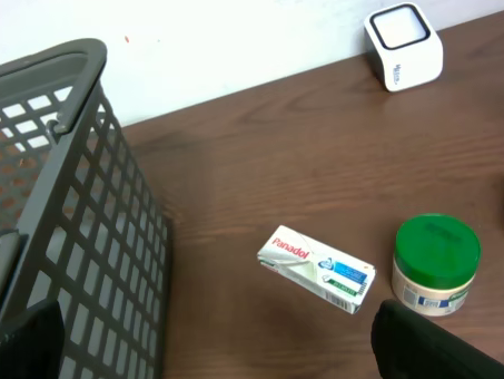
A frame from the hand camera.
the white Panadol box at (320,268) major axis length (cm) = 12
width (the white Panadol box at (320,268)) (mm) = 51
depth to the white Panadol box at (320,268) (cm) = 39
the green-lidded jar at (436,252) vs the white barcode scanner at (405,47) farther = white barcode scanner
